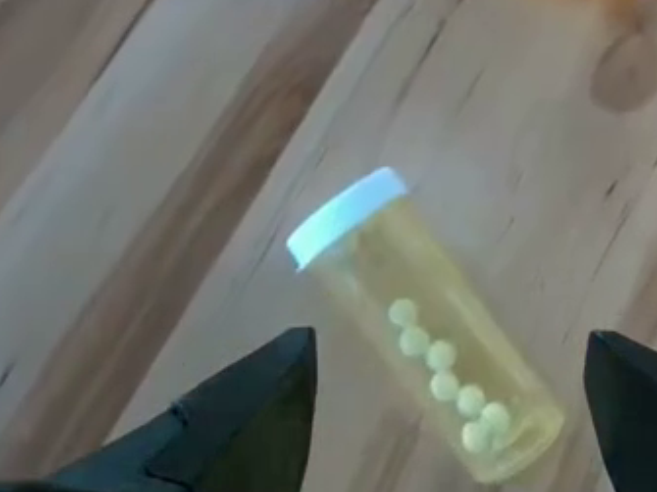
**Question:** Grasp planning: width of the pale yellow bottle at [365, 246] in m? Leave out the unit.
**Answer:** 0.024

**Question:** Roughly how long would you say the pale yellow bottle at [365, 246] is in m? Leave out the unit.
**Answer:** 0.068

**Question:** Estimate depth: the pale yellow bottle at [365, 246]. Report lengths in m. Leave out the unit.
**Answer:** 0.131

